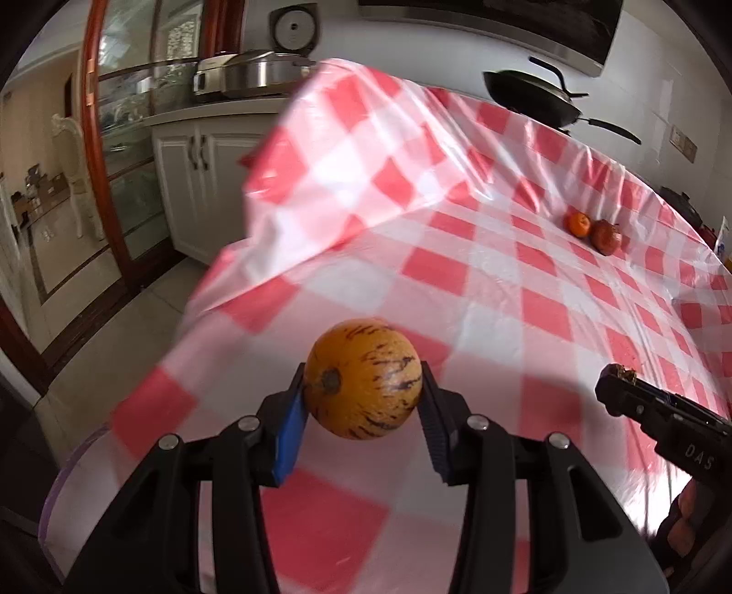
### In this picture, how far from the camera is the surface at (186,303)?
109.7 centimeters

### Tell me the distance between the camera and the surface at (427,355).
17.5 centimeters

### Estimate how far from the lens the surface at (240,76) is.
66.3 centimeters

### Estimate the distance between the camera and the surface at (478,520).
4.2 centimeters

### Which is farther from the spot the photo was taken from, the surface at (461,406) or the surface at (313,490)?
The surface at (313,490)

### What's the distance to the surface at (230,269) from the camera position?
18.9 centimeters

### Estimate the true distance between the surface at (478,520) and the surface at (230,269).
20.3 centimeters

